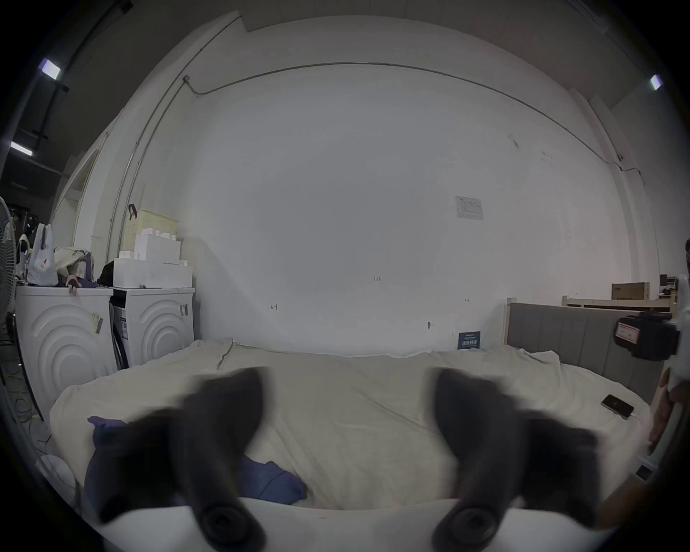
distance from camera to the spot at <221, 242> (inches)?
51.0 inches.
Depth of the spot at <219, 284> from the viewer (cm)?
128.1 centimetres.
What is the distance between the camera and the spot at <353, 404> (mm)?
594 millimetres.
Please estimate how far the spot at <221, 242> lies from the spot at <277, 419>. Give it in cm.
126.1 centimetres.
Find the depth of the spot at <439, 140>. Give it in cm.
125.3 centimetres.
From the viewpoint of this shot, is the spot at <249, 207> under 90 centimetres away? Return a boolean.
False
